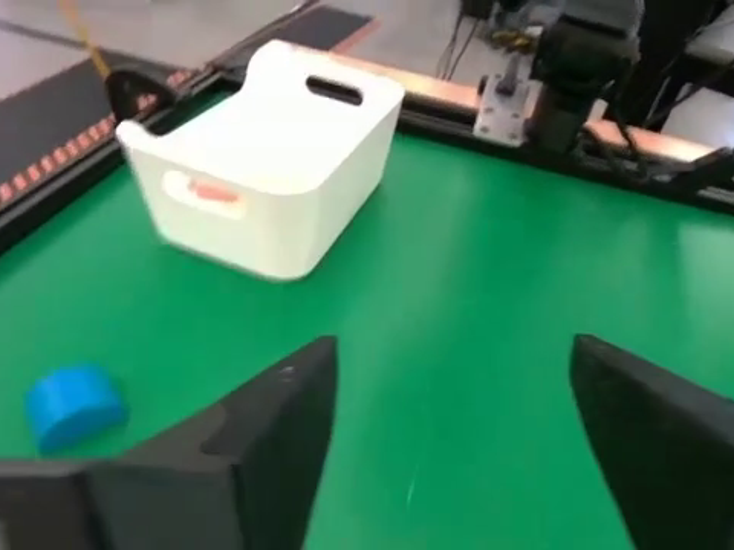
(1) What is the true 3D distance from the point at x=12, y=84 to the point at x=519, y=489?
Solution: approximately 2.650 metres
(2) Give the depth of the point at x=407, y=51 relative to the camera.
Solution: approximately 2.838 metres
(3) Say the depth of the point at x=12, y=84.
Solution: approximately 2.191 metres
